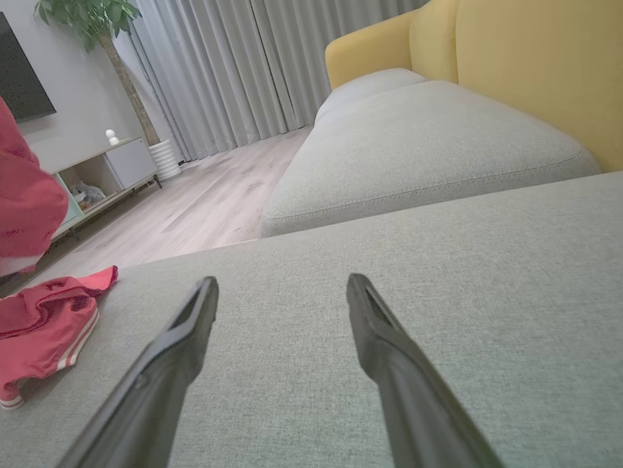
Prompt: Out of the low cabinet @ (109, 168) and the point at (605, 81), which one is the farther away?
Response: The low cabinet @ (109, 168).

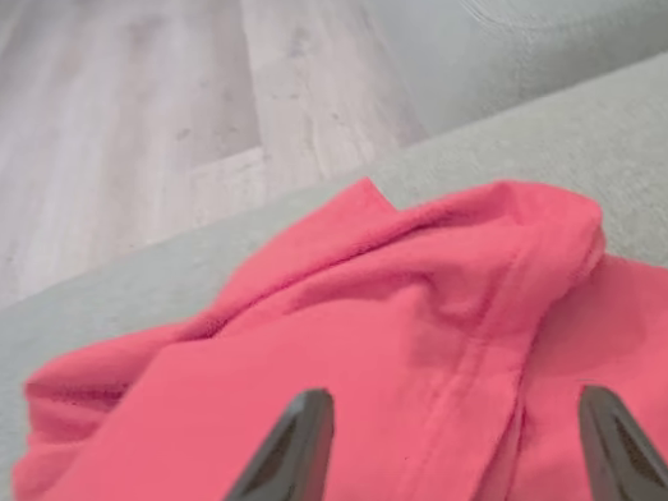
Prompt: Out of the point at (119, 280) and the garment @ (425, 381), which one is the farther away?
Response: The point at (119, 280).

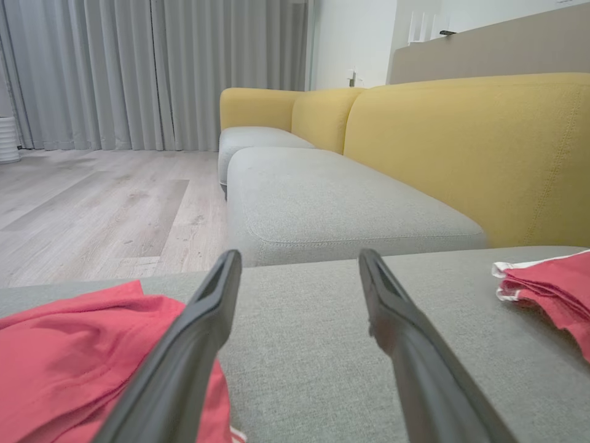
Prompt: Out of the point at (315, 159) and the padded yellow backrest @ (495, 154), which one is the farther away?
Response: The point at (315, 159).

